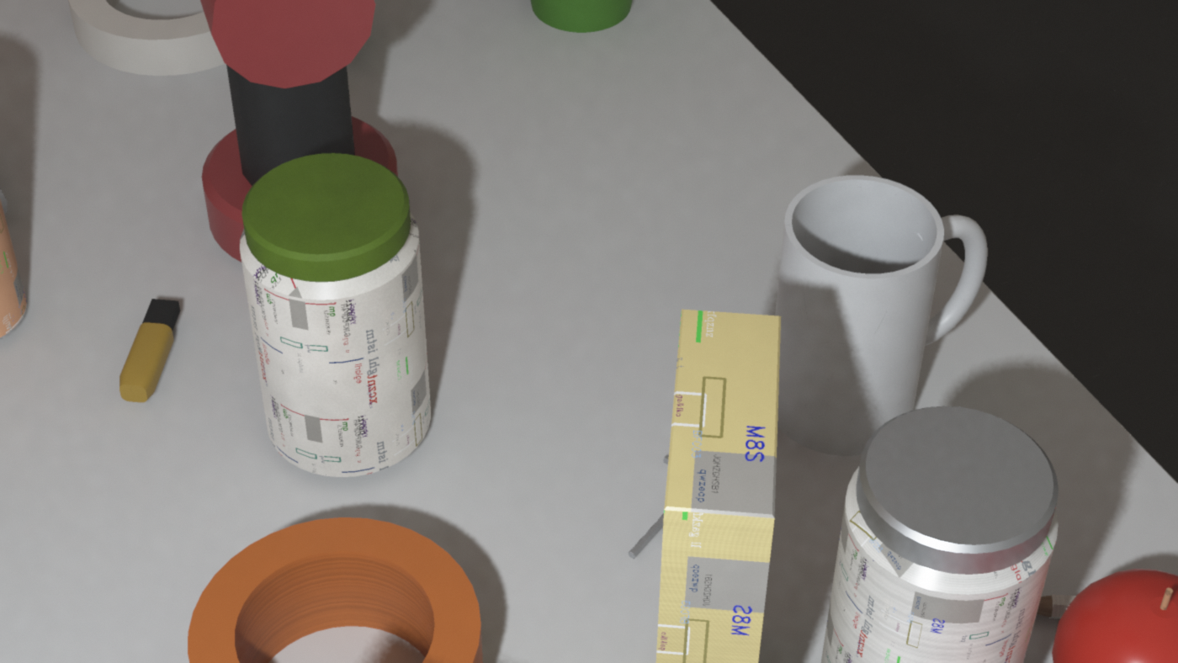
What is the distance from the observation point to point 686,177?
101.7cm

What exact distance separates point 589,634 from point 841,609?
134mm

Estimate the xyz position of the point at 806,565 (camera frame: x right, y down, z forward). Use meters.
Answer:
(0.093, 0.100, 0.830)

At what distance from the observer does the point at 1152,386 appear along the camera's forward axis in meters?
2.237

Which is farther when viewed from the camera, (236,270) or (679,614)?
(236,270)

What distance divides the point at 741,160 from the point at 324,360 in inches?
12.18

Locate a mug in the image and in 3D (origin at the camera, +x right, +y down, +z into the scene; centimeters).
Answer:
[862, 317], at (11.4, -0.6, 81.7)

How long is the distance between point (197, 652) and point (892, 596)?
0.262 m

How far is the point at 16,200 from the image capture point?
3.278ft

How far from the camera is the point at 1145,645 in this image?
0.725 metres

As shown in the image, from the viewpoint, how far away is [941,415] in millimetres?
692

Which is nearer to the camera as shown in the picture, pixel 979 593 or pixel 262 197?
pixel 979 593

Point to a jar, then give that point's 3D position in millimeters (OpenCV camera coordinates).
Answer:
(336,313), at (-102, -7, 788)

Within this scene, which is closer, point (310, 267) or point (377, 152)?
point (310, 267)

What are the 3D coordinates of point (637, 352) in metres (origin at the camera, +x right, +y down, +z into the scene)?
(0.023, 0.010, 0.922)

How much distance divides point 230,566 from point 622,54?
443mm

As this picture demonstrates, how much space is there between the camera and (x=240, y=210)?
941mm

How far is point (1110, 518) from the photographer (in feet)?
2.790

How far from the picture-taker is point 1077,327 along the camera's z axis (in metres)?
2.306
